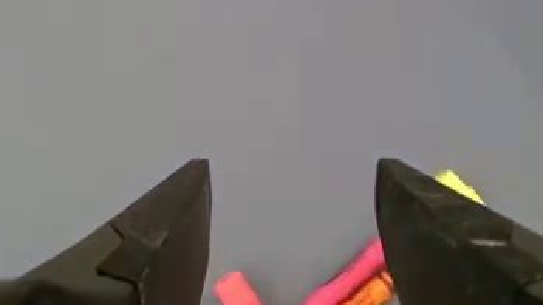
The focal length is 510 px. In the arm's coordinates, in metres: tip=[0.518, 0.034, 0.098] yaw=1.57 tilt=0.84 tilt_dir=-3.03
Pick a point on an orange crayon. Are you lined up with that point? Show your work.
Orange crayon: at (375, 293)
Where the gripper would land if lowered straight down: (305, 265)
Gap right in the image ≈ 0.025 m
Gap up in the image ≈ -0.012 m
Image right, in the arm's axes = (cos(yaw), sin(yaw)) = (cos(1.57), sin(1.57)) = (0.001, 1.000)
Image up, in the arm's axes = (-sin(yaw), cos(yaw)) = (-1.000, 0.001)
Move = gap right * image right + gap up * image up = 0.025 * (0.001, 1.000) + (-0.012) * (-1.000, 0.001) = (0.012, 0.025) m
Goal = tip + move = (0.518, 0.034) + (0.012, 0.025) = (0.530, 0.059) m
Distance to move = sqrt(0.012^2 + 0.025^2) = 0.028 m
Lined up (within 0.02 m)? 0.028 >= 0.02, so no
